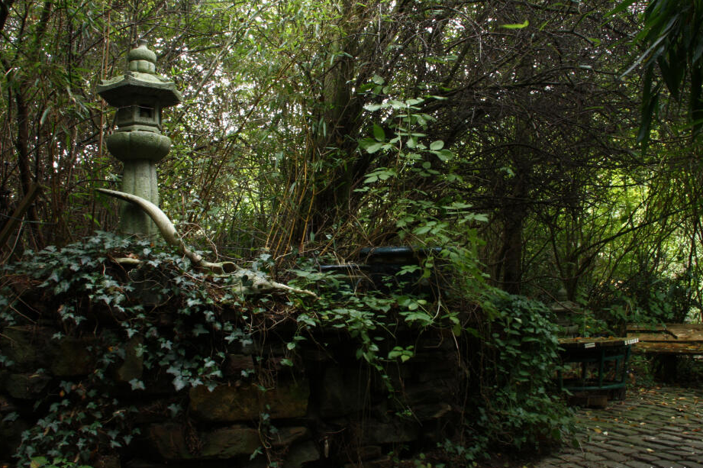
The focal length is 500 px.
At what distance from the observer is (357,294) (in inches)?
129

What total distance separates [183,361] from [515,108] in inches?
117

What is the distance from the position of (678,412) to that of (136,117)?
5.45 metres

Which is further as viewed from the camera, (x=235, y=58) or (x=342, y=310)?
(x=235, y=58)

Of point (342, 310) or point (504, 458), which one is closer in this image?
point (342, 310)

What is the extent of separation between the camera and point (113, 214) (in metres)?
3.95

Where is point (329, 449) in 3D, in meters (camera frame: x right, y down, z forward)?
(-0.13, 1.27, 2.98)

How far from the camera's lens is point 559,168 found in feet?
14.4

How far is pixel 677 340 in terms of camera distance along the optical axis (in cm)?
632

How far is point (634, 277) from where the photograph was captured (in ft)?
24.6

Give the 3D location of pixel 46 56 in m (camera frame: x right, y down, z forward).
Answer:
(-2.03, -1.18, 3.30)

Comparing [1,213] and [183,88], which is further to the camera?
[183,88]

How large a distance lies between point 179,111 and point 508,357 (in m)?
3.72

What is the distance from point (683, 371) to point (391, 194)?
551 centimetres

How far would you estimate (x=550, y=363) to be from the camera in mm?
3978

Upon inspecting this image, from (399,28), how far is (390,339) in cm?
226

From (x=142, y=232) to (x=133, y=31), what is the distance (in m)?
2.68

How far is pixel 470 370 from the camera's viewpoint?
374 cm

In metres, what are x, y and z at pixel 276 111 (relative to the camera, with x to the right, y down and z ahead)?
(-0.56, -0.92, 3.75)

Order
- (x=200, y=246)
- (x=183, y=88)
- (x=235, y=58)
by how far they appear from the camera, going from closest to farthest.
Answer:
(x=200, y=246) < (x=235, y=58) < (x=183, y=88)

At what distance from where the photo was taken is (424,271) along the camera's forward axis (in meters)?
3.02

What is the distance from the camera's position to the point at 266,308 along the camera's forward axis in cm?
292

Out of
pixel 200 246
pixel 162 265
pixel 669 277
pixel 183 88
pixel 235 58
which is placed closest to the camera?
pixel 162 265
